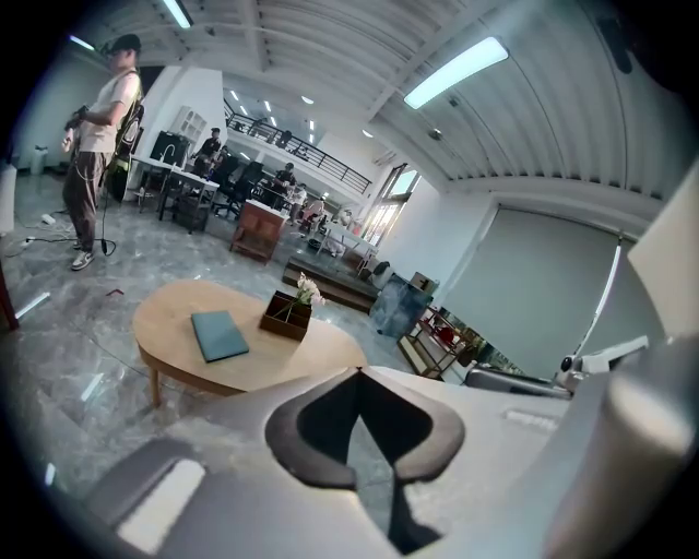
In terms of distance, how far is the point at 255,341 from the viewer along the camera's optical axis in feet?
1.803

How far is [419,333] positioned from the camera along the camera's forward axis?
214.0 cm

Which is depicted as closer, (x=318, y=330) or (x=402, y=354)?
(x=318, y=330)

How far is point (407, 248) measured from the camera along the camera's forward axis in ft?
10.047

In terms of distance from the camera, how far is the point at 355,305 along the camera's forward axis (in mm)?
2518

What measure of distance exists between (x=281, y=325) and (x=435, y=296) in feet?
6.988

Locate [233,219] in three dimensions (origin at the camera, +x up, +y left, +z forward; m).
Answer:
(1.149, 2.136, 2.427)

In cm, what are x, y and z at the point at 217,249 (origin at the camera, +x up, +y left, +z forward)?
(48.9, 187.9, 187.6)

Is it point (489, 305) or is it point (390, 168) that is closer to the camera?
point (489, 305)

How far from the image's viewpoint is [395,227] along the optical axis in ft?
12.101

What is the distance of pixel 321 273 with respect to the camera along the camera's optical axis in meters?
2.565

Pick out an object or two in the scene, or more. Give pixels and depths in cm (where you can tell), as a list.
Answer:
- table (262, 355): 51.7 cm
- person (96, 131)

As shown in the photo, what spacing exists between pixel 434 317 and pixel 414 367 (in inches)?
32.48

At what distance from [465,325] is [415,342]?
26.88 inches

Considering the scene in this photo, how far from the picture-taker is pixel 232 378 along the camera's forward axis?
1.245 feet

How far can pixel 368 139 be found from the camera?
12.953ft

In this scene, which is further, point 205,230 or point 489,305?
point 205,230

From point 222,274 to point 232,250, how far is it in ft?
2.569
